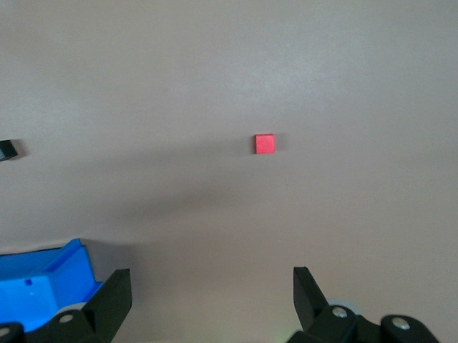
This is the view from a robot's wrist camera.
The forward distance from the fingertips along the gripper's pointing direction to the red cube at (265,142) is 384 millimeters.
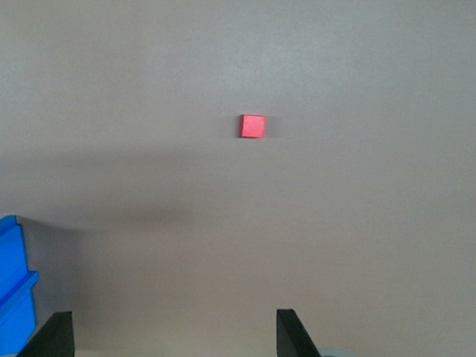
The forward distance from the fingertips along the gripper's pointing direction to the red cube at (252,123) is 416 millimeters.
